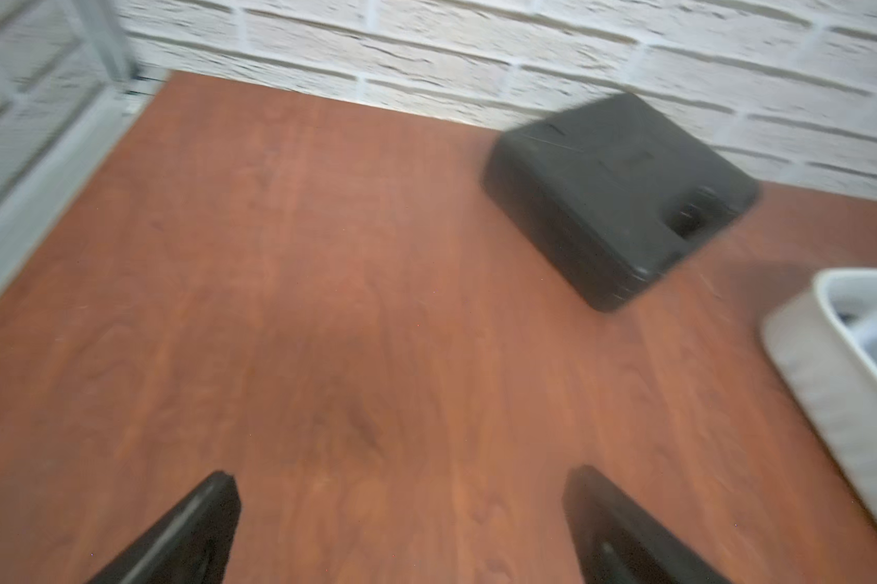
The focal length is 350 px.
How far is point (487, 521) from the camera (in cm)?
22.7
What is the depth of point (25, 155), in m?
0.33
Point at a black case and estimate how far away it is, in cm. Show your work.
Position in the image: (616, 192)
Endpoints: (556, 114), (684, 256)
Span in the image = √((684 - 556)² + (256 - 114)²) = 191 px
Real span ≈ 17.9 cm
Distance from the camera = focal length × real span / span in the image = 350 × 17.9 / 191 = 32.8 cm
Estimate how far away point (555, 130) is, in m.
0.36
